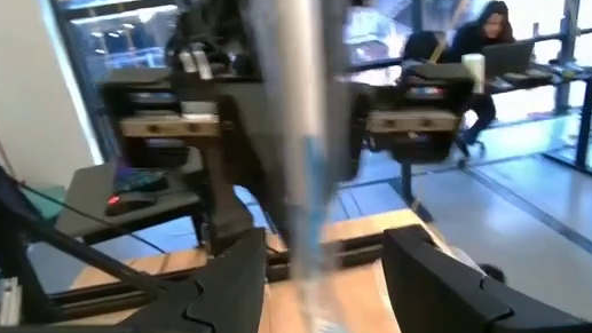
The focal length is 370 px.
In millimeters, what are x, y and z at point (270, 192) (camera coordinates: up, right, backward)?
(-11, -10, -154)

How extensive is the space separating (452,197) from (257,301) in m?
2.893

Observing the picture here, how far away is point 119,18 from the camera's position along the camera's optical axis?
3329 millimetres

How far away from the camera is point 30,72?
3178 mm

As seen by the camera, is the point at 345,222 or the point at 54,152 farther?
the point at 54,152

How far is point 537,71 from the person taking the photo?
2411 millimetres

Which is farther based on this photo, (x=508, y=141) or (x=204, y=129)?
(x=508, y=141)

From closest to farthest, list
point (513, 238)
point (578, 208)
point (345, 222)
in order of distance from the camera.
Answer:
point (345, 222)
point (513, 238)
point (578, 208)

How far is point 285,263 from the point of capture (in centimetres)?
72.7

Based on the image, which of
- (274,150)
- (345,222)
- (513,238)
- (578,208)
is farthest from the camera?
(578,208)

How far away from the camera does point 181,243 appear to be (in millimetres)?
875

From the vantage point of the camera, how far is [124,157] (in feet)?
0.643

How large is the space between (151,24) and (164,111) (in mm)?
3658

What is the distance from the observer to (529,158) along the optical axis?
317.7 centimetres

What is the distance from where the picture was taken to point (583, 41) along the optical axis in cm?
353.0

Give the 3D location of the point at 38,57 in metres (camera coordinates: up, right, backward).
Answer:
(0.932, -2.212, -3.162)

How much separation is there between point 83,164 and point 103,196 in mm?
2865

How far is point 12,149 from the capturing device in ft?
10.836

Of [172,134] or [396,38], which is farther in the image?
[396,38]

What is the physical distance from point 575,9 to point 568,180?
71.99 inches

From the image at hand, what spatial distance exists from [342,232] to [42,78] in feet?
11.348

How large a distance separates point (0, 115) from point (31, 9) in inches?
37.32

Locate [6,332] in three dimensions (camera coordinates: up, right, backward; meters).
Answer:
(-0.015, -0.027, -0.033)
